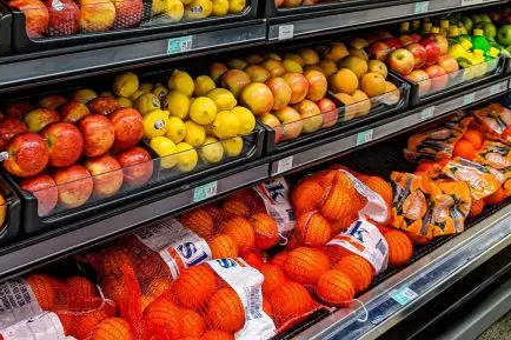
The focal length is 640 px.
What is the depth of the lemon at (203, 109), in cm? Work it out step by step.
Edges: (188, 112), (217, 111)
True size ≈ 9.1 cm
Apparent size = √((217 − 188)² + (112 − 111)²) = 29 px
Depth = focal length × true size / apparent size = 640 × 9.1 / 29 = 200.8 cm
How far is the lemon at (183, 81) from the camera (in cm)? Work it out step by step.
Edges: (168, 78), (194, 87)
True size ≈ 9.1 cm
Apparent size = √((194 − 168)² + (87 − 78)²) = 28 px
Depth = focal length × true size / apparent size = 640 × 9.1 / 28 = 208.0 cm
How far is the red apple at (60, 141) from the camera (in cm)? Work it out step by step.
Edges: (61, 121), (61, 167)
True size ≈ 11.9 cm
Apparent size = 167 − 121 = 46 px
Depth = focal length × true size / apparent size = 640 × 11.9 / 46 = 165.6 cm
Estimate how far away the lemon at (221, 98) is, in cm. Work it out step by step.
Edges: (214, 88), (231, 109)
True size ≈ 8.8 cm
Apparent size = √((231 − 214)² + (109 − 88)²) = 27 px
Depth = focal length × true size / apparent size = 640 × 8.8 / 27 = 208.6 cm
